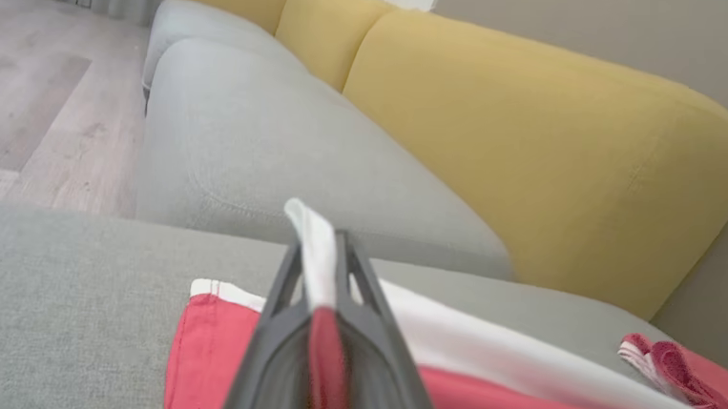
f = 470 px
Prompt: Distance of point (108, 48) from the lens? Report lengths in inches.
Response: approximately 88 inches

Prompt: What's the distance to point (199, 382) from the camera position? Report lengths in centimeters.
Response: approximately 23 centimeters

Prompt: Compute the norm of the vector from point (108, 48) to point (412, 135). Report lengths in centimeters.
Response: approximately 185 centimeters

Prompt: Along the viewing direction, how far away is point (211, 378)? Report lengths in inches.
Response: approximately 9 inches

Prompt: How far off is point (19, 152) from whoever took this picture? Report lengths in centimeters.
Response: approximately 106 centimeters

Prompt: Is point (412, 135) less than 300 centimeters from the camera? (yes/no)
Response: yes

